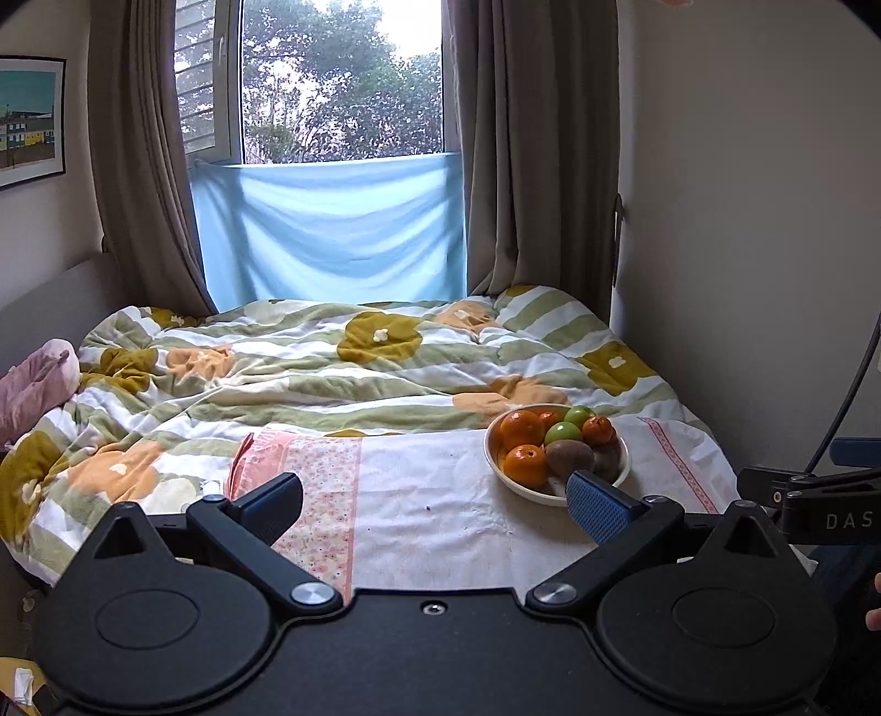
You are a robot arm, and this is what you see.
With the gripper camera view in mind, would the small orange near (524,466) be wider than 1 in? Yes or no?
yes
To move the small orange near (524,466) onto the spot where the green apple near (564,431) is, which way and how far in camera left/right, up/down and forward/back? (in inches)
right 2.4 in / up 1.4 in / forward 1.5 in
